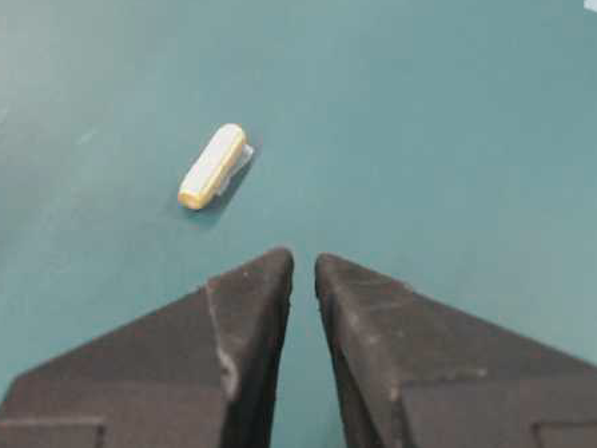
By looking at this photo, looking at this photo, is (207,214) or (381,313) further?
(207,214)

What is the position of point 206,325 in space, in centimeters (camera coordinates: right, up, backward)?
(-1.1, -1.3, -10.8)

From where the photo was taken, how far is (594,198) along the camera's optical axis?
0.233m

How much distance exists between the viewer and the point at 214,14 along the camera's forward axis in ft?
0.777

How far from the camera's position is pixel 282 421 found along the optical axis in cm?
18.4

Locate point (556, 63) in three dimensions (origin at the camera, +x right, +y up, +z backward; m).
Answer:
(0.076, 0.047, -0.256)

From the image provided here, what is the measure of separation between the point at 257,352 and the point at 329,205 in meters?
0.108

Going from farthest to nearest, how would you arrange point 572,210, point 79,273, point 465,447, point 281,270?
point 572,210
point 79,273
point 281,270
point 465,447

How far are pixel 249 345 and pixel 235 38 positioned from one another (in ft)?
0.480

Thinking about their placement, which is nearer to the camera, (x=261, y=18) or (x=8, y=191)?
(x=8, y=191)

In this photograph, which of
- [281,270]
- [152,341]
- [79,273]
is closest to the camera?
[152,341]

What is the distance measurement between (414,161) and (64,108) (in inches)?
3.51

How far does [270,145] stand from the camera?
220mm

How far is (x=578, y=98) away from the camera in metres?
0.251

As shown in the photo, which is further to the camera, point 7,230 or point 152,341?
point 7,230

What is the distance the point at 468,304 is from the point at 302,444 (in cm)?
5.5

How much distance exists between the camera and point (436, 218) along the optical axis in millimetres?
219

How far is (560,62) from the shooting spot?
0.257 metres

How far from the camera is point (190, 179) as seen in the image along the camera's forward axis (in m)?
0.203

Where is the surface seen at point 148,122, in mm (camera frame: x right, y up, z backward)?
(-37, 25, -216)

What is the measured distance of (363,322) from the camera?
112 mm

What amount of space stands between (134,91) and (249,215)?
45 mm

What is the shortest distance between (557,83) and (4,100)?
0.152 metres
